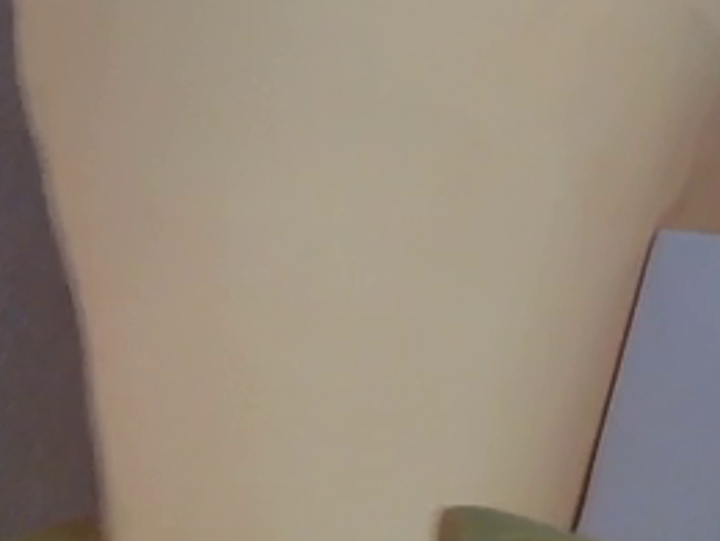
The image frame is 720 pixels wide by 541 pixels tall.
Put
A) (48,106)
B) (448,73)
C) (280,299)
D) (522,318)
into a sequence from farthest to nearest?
(522,318)
(448,73)
(280,299)
(48,106)

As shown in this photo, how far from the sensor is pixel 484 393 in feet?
0.76

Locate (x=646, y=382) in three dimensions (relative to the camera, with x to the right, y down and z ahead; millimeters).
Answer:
(65, 25, 257)

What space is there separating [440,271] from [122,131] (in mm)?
78

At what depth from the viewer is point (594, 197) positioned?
9.77 inches

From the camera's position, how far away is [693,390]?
0.814 feet

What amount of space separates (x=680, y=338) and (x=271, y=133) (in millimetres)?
120

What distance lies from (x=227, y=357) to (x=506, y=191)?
76mm

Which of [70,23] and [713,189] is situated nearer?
[70,23]

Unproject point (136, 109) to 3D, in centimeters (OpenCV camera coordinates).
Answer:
(-3.5, -2.5, 16.4)

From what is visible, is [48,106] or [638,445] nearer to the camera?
[48,106]

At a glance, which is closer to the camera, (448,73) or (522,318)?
(448,73)

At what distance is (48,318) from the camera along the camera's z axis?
0.16m

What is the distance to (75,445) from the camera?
6.51 inches

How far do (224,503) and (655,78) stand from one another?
14.6 centimetres

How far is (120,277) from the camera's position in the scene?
16.6cm

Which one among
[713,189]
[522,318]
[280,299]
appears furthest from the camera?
[713,189]

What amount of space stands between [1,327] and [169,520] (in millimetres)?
45

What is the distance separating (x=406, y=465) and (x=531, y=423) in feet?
0.13

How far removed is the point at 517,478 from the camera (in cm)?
24.2

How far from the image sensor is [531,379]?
0.792 feet

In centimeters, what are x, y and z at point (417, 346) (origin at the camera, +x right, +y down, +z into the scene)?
(1.1, 1.4, 21.5)

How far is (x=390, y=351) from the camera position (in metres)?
0.21
